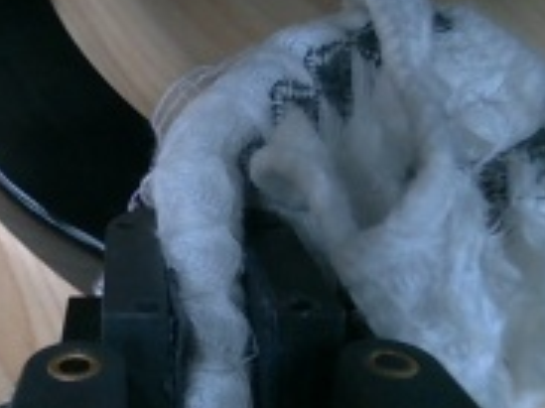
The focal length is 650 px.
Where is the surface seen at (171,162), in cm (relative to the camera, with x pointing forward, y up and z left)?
(9.3, 0.6, 1.5)

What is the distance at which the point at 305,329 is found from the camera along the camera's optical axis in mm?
75

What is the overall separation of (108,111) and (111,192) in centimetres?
2.4

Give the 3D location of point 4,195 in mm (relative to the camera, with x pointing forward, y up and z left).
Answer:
(129, 2, 56)

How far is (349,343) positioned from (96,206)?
68 mm

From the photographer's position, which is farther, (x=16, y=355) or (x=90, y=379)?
(x=16, y=355)

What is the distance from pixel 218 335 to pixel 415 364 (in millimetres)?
23

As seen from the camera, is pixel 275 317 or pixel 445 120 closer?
pixel 275 317

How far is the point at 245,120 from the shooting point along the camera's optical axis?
3.82 inches

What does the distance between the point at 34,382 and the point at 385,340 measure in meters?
0.039

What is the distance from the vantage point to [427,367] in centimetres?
7.2

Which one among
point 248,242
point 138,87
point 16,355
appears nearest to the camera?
point 248,242

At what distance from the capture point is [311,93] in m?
0.102

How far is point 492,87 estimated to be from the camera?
108 mm

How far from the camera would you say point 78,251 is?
0.410ft

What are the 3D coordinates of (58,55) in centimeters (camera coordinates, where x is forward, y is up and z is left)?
(14.9, 3.6, 5.1)

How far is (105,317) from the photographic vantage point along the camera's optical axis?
71 millimetres

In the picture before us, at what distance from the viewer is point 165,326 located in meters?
0.072

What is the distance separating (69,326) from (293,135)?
4.3 cm

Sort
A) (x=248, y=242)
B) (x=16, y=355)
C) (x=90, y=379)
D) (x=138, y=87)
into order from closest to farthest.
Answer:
(x=90, y=379), (x=248, y=242), (x=16, y=355), (x=138, y=87)

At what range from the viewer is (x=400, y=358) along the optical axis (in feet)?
0.242

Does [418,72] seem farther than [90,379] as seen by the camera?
Yes

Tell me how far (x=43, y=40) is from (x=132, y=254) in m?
0.088
